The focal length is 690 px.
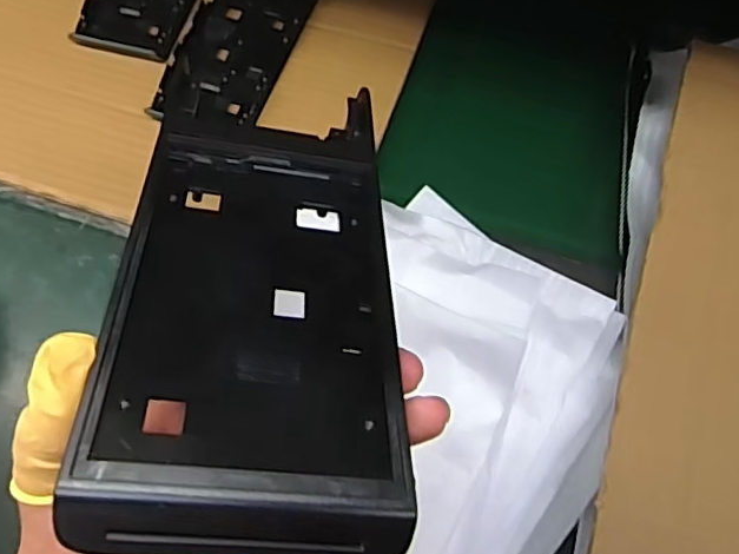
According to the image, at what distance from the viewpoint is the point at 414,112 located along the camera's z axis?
516 mm

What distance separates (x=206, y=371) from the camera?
172mm

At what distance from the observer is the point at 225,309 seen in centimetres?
18.7

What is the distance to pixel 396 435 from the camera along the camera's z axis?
16.7cm

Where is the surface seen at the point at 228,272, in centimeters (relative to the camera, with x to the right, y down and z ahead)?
(-4.0, -0.1, 19.7)

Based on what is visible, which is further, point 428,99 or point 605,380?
point 428,99

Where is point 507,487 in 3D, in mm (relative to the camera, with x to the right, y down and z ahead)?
(77, 118, 391)

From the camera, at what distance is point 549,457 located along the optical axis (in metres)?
0.395

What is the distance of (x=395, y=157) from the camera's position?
50.0 centimetres

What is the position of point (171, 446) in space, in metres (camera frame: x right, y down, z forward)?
(-0.045, 0.038, 0.156)

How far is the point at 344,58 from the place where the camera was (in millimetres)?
533

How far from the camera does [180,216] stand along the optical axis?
21.0cm

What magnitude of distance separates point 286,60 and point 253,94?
45mm

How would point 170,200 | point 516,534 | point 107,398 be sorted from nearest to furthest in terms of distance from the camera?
1. point 107,398
2. point 170,200
3. point 516,534

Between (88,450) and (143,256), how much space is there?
6.2cm

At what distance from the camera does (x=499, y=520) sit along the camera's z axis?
389 millimetres

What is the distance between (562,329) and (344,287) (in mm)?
225

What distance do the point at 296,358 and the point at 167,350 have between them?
0.032 metres

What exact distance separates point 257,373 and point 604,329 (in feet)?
0.884

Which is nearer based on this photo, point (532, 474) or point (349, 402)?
point (349, 402)

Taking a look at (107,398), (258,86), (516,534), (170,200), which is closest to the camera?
(107,398)

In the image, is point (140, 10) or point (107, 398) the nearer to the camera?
point (107, 398)

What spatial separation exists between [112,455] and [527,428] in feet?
0.954
